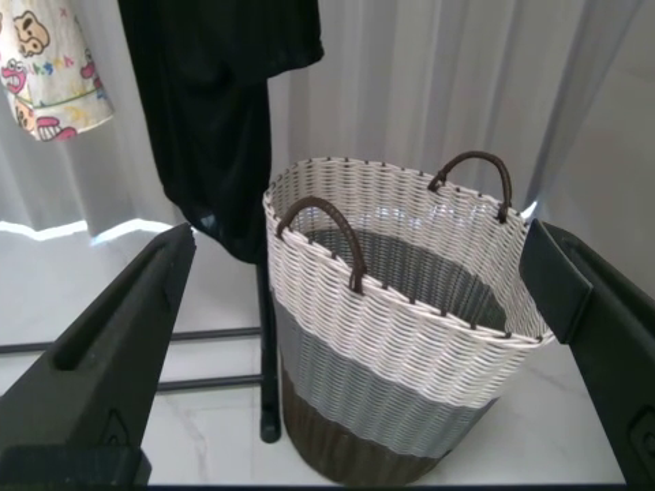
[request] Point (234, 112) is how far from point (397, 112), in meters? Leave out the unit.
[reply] 0.90
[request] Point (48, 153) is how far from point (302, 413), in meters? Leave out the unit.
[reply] 1.09
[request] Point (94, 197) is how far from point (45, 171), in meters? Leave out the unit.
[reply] 0.15
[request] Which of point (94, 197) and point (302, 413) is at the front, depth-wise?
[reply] point (302, 413)
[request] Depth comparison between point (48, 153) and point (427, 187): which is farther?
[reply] point (48, 153)
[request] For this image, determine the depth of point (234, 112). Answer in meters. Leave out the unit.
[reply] 0.60
